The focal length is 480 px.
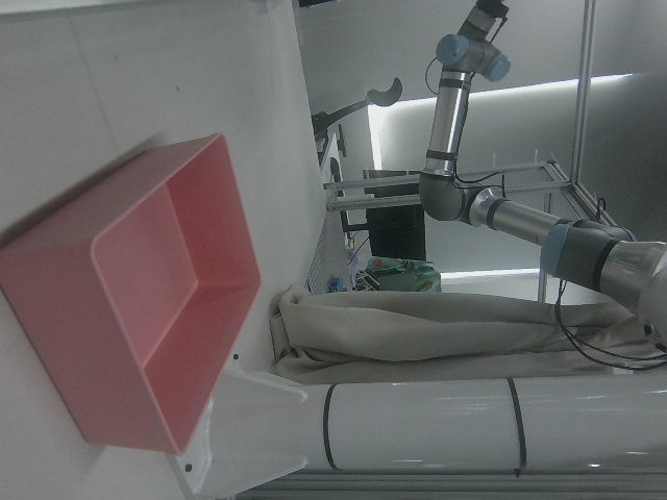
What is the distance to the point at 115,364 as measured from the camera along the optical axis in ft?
1.362

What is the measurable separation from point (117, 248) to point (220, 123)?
1.338ft

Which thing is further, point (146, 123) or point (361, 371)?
point (361, 371)

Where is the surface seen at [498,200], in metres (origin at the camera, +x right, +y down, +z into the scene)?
(0.450, -0.131, 1.328)

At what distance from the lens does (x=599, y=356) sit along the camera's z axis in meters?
1.011

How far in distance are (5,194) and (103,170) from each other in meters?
0.142

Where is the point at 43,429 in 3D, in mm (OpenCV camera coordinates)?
(-263, 163, 430)

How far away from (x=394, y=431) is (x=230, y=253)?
13.63 inches

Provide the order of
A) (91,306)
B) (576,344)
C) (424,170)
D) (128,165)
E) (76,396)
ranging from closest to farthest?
(91,306)
(76,396)
(128,165)
(576,344)
(424,170)

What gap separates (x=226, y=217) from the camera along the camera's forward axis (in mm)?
692

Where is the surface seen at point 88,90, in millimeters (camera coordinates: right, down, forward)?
(-272, -173, 527)

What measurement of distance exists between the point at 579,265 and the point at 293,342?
0.627m

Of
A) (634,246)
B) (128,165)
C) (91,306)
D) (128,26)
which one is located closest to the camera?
(91,306)

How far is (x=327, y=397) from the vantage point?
704 millimetres

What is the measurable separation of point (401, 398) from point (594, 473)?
34.6 cm

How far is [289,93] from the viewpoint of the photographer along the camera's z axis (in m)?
1.445

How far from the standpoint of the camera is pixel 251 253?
71.6 cm

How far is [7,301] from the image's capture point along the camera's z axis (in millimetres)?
404

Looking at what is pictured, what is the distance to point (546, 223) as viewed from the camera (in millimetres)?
1197

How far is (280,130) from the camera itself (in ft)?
4.318

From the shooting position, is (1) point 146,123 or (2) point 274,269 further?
(2) point 274,269

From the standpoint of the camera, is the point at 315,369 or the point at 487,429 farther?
the point at 315,369

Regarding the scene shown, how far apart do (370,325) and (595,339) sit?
482 millimetres
